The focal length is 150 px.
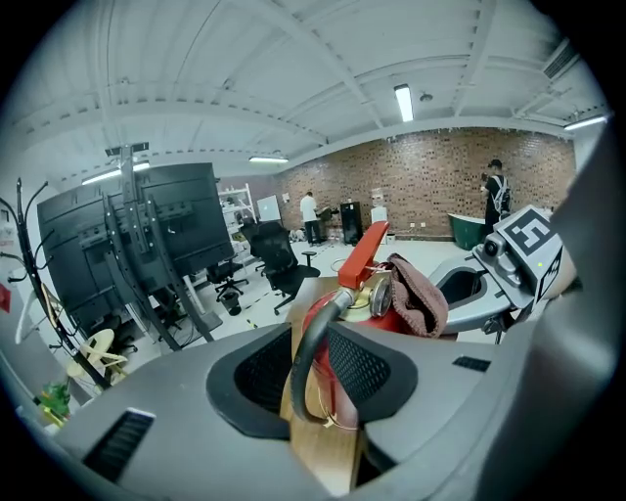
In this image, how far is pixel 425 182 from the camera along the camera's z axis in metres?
2.601

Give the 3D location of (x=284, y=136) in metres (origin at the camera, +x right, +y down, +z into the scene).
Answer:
(-0.575, -2.590, 3.019)

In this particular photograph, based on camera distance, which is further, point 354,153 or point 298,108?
point 354,153

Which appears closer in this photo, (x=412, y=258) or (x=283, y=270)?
(x=283, y=270)

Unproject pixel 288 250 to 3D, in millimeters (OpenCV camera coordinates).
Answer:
(-270, 75, 1936)

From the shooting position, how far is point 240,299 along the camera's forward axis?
210.9 centimetres

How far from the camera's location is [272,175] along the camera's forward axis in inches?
198.74

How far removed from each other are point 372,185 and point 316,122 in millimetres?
1941

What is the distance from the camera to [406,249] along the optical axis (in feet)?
9.189

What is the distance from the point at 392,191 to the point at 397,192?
117mm

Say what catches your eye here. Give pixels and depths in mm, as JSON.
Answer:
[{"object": "hose", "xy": [305, 342], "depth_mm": 101}]

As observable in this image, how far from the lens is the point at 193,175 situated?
768mm

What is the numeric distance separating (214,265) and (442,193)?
15.261 feet

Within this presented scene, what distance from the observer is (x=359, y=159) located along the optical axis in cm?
326.7

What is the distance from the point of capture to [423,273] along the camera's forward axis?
1.879m

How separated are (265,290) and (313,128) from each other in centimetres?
358.6

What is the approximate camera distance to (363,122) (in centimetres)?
272.9

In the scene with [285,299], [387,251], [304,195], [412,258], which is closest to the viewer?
[285,299]
